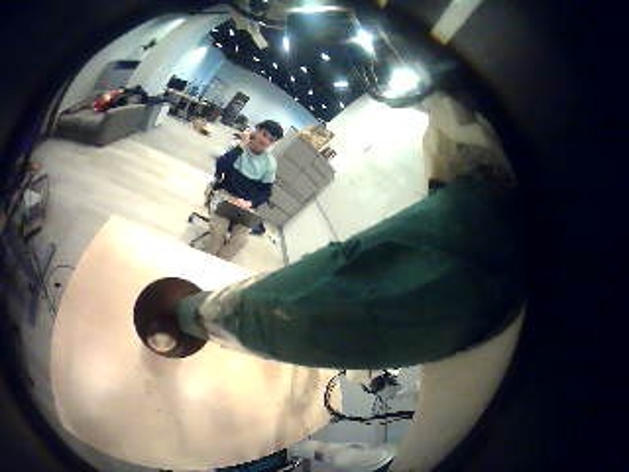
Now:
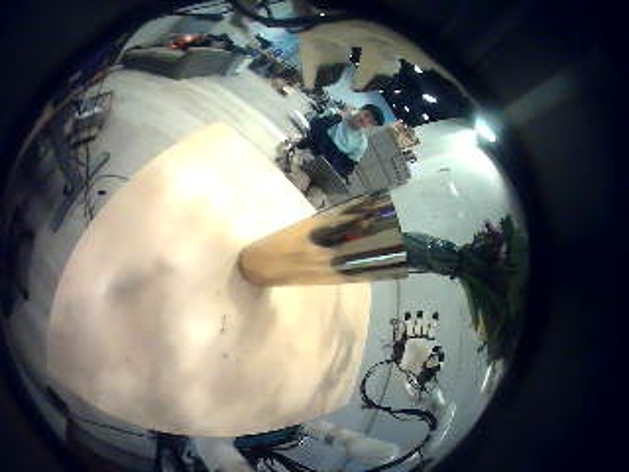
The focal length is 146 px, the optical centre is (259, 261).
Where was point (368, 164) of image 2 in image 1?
[292, 177]
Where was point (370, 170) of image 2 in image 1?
[296, 181]
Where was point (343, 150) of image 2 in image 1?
[253, 178]
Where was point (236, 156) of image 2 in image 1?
[128, 247]
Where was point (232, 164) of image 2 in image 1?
[125, 257]
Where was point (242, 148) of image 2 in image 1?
[133, 235]
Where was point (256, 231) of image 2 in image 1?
hidden
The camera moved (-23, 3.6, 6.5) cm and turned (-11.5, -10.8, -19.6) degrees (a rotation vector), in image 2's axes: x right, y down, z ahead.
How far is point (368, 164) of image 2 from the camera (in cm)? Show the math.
Same point in image 1: (292, 177)
Lens distortion: too large to triangulate
Estimated depth ~ 139.4 cm
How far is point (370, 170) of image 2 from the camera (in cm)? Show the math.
Same point in image 1: (296, 181)
Lens distortion: too large to triangulate
Estimated depth ~ 144.9 cm
